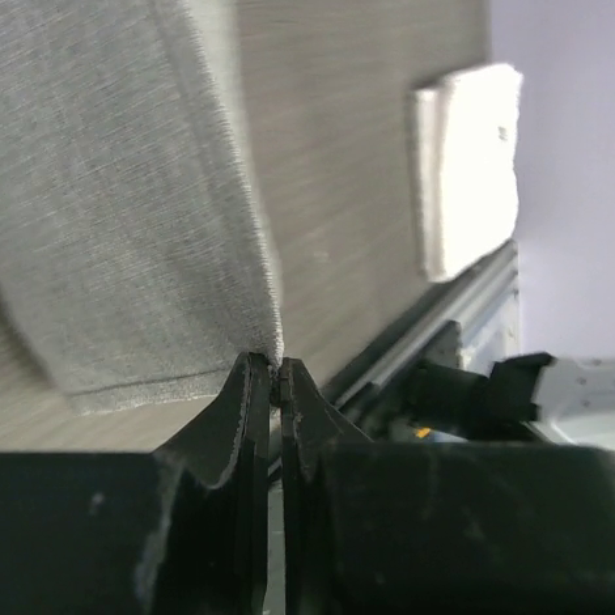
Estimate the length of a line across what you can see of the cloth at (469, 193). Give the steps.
Real size ≈ 18.8 cm
Edge pixels: (469, 70), (469, 266)
Apparent size = 266 − 70 = 196 px
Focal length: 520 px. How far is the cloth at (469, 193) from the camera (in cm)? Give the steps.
Depth = focal length × real size ÷ apparent size = 520 × 18.8 ÷ 196 = 49.9 cm
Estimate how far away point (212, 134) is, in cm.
12.7
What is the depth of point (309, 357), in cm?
38.6
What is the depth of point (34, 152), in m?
0.143
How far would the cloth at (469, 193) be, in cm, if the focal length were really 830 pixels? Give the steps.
Depth = focal length × real size ÷ apparent size = 830 × 18.8 ÷ 196 = 79.6 cm
